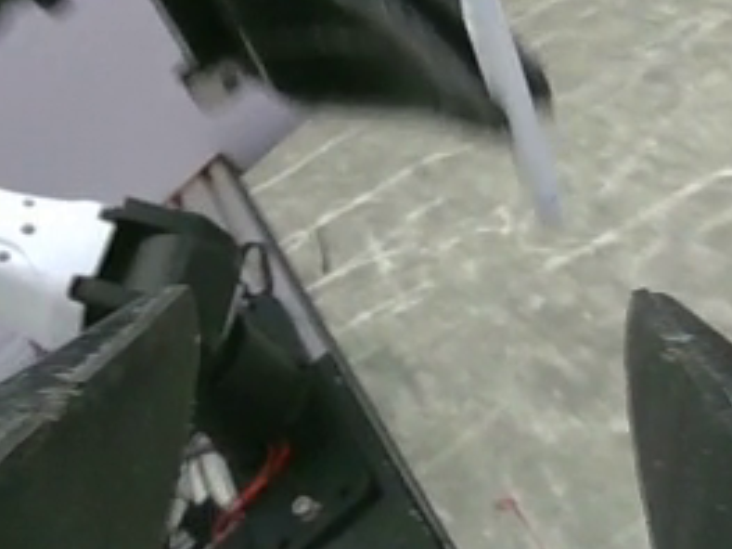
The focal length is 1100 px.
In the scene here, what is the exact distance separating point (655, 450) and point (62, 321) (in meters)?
0.44

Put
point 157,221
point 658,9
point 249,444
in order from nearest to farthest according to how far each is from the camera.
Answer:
1. point 157,221
2. point 249,444
3. point 658,9

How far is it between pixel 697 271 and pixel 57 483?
0.46 m

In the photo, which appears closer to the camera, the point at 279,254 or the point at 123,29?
the point at 279,254

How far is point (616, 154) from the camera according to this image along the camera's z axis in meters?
0.60

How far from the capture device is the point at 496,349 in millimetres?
571

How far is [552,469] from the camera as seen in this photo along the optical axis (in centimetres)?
50.4

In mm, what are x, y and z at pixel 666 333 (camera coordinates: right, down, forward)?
(34, 7, 124)

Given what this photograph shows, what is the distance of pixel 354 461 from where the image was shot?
1.875 ft

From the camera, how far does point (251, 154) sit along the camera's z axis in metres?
0.87

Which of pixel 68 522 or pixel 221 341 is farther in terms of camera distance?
pixel 221 341

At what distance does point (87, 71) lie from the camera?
804 millimetres

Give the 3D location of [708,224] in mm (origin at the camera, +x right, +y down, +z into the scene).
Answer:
(170, -25, 534)

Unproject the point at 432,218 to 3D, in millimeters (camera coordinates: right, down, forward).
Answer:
(41, -35, 668)

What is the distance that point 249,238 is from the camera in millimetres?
775

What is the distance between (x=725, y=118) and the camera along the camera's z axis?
569 millimetres

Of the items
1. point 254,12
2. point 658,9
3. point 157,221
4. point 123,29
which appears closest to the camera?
point 254,12

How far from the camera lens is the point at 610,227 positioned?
573mm

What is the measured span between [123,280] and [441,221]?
20.5 cm

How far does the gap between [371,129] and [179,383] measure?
2.086ft

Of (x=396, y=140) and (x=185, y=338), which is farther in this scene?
(x=396, y=140)

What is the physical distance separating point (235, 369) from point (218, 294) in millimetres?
46

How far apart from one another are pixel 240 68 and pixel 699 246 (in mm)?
300
